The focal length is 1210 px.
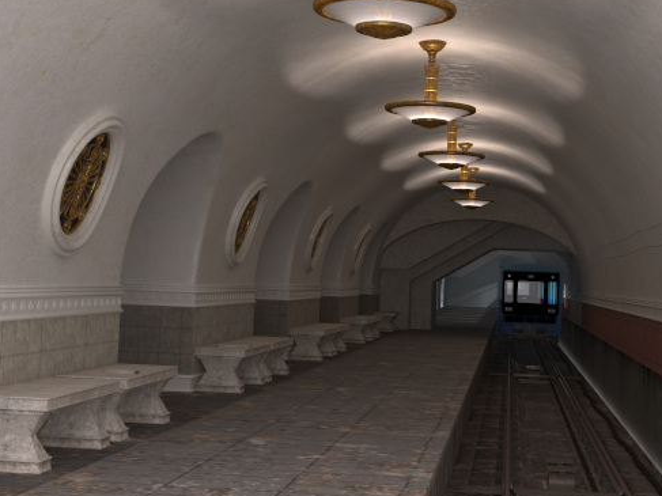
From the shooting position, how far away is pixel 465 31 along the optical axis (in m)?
12.5

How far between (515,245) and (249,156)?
20.9 meters

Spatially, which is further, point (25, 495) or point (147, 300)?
point (147, 300)

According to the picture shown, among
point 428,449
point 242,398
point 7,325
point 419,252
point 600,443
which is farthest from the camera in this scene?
point 419,252

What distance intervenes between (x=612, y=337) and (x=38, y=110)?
16089 millimetres

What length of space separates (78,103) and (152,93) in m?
1.30

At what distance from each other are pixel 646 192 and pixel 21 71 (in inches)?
339

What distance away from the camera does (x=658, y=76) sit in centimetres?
978

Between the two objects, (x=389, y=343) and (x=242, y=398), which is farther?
(x=389, y=343)

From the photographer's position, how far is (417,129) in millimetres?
20100

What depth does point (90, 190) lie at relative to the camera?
400 inches

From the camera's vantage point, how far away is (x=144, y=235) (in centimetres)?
1424

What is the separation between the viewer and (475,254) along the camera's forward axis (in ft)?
114

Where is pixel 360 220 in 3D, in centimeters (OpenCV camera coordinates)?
(65, -59, 2613)

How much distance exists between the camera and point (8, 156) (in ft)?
27.8

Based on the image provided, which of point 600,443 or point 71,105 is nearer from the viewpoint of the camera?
point 71,105

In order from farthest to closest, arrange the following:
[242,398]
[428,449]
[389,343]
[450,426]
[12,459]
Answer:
[389,343] → [242,398] → [450,426] → [428,449] → [12,459]

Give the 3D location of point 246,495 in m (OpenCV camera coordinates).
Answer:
(-0.52, 1.54, 7.67)

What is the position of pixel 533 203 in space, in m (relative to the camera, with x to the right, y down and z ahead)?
(5.40, -1.20, 31.93)

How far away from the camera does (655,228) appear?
48.5 ft

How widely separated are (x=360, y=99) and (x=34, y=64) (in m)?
8.21

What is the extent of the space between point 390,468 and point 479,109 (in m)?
10.0

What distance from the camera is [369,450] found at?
9814mm
